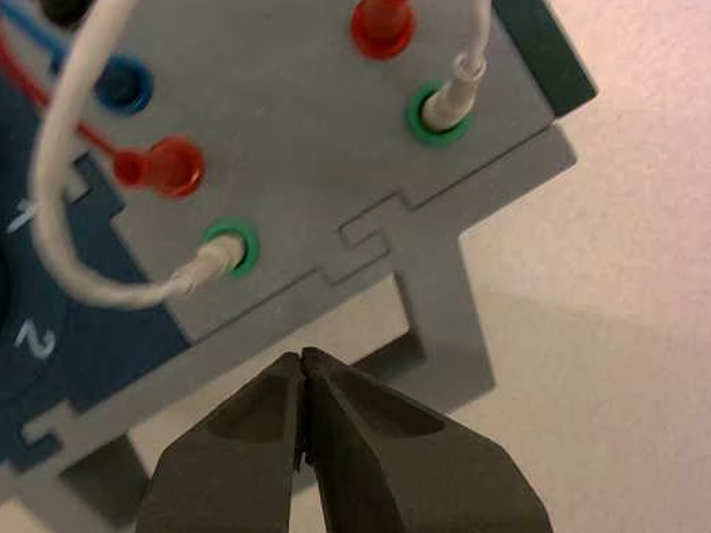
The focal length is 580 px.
The picture puts the surface at x=341, y=23 at a depth of thirteen centimetres.
Seen from the camera, the surface at x=213, y=351 lies at a depth of fourteen centimetres.
From where the picture was taken, the surface at x=136, y=334 is about fourteen centimetres away.
From the surface at x=175, y=299 to the surface at x=512, y=522 it is nine centimetres.
The depth of the surface at x=175, y=299 is fourteen centimetres.
